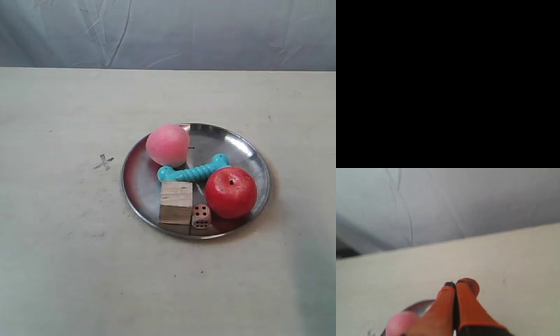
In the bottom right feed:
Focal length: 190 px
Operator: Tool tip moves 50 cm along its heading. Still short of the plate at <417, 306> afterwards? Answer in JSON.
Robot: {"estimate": false}
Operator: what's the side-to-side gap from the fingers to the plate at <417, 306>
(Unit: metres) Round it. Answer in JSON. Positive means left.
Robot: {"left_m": 0.10}
